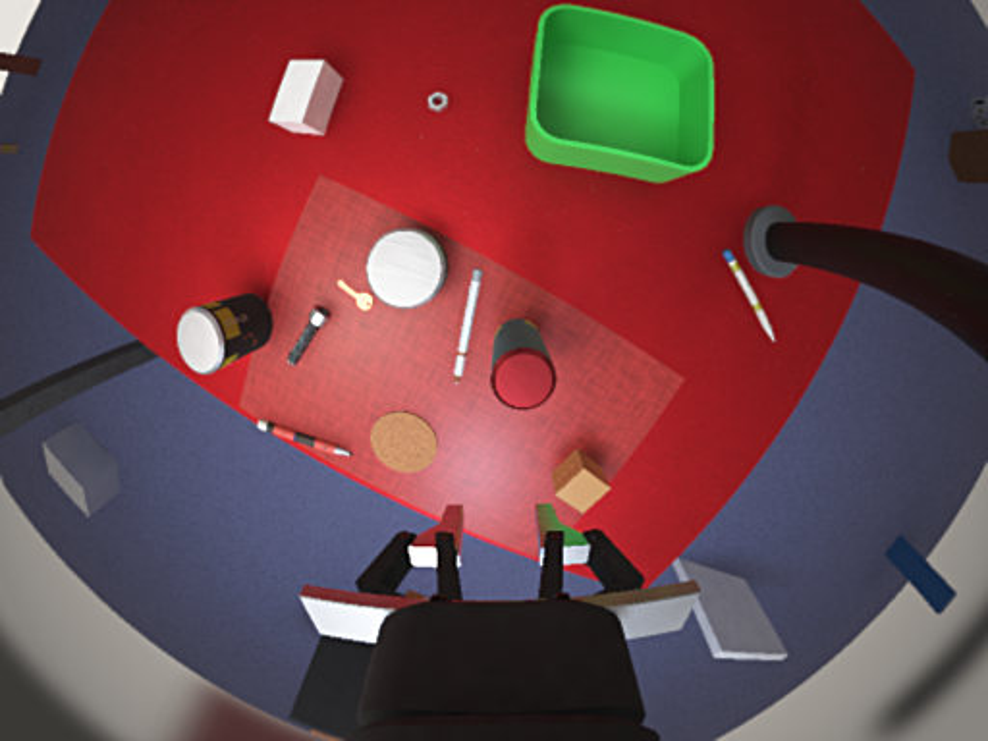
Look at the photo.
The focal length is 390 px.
To line the gripper up with the block seen at 579,481, it needs to move 9.7 cm right.
The lateral offset of the can seen at 521,365 from the gripper fingertips is 1.9 cm right.
The along-axis distance from the fingertips to the bolt works out to 27.2 cm.
Counting only the direction the gripper points, the can seen at 521,365 is ahead of the jaw tips by 15.8 cm.
Only counting the approach direction, the key is forward of the fingertip plane by 29.2 cm.
For a straight-on approach to point 741,278, shift the end effector 29.5 cm right and 8.3 cm up.
The left-right offset of the key with respect to the end effector is 15.3 cm left.
With the gripper as reference, the can seen at 406,267 sits to the left.
